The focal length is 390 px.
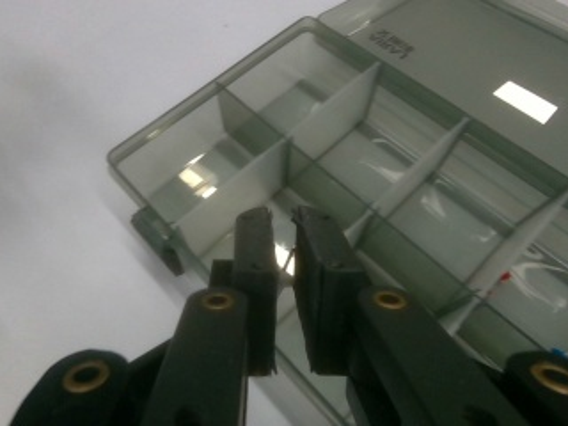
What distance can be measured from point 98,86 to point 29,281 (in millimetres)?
129

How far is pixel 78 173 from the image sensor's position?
210 millimetres

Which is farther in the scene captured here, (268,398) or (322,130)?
(322,130)

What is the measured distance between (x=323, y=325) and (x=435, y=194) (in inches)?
5.88

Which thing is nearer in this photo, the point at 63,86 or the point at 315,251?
the point at 315,251

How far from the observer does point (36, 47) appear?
0.830 feet

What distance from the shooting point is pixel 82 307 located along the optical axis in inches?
6.99

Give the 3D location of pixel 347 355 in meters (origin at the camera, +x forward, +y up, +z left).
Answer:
(0.077, -0.028, -0.012)

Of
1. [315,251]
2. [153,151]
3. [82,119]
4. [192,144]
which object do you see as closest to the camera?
[315,251]

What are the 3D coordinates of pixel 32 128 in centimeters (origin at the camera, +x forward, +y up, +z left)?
(22.3, 5.2, 15.4)

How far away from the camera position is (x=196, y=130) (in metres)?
0.195

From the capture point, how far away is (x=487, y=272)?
173 mm

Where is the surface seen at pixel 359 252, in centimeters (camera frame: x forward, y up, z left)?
(18.7, -1.9, -3.5)

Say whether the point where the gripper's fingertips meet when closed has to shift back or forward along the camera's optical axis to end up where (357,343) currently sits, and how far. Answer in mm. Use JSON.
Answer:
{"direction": "back", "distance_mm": 41}

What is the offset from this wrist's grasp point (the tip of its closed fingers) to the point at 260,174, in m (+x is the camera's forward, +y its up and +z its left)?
(0.060, 0.024, 0.009)

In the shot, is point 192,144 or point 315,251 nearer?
point 315,251

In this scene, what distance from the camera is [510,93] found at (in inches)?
9.26

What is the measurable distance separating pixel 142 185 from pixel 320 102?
0.114m

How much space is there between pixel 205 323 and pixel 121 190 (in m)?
0.165

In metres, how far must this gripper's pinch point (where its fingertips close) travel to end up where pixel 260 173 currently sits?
0.065

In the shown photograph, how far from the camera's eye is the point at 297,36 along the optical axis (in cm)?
20.3

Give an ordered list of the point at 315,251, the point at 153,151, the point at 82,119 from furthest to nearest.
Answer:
the point at 82,119 → the point at 153,151 → the point at 315,251

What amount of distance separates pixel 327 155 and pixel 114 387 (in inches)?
7.02

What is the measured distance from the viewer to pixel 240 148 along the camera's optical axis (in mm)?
215

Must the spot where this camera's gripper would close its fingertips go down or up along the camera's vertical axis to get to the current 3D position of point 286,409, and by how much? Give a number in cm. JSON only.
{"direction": "down", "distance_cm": 7.6}

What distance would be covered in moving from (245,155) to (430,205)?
0.099m

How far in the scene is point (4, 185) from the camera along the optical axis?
0.674 feet
